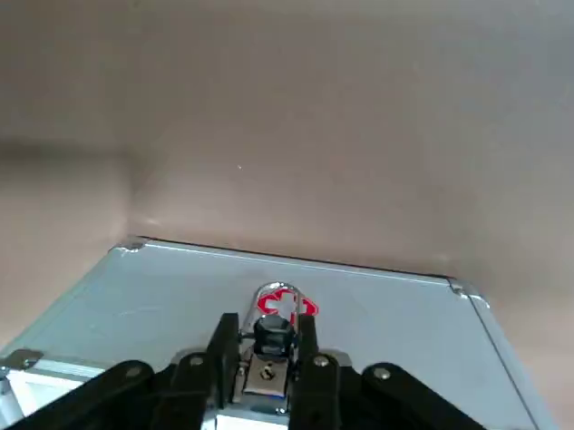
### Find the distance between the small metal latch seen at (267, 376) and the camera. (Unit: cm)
~13.4 cm

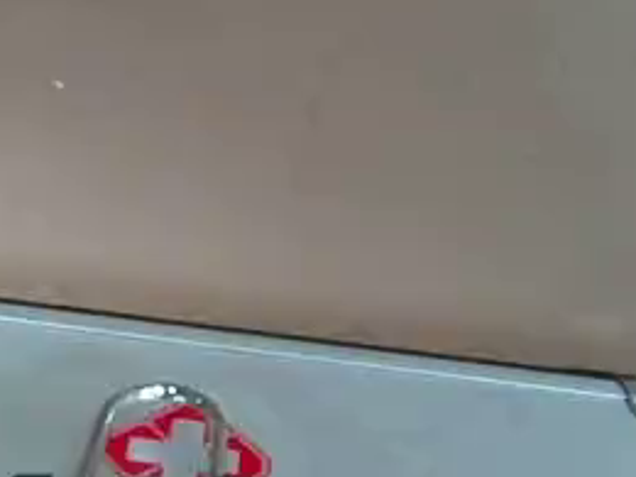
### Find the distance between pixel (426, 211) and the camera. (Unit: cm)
~23.1 cm

